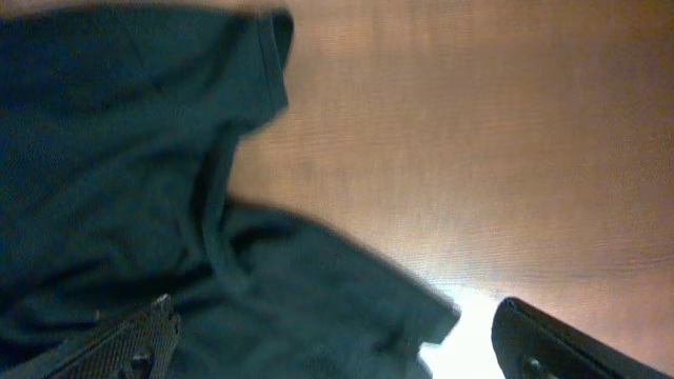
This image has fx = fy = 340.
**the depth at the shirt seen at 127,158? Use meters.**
0.321

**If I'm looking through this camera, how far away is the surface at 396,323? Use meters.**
0.356

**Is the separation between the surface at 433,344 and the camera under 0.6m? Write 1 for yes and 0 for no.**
1

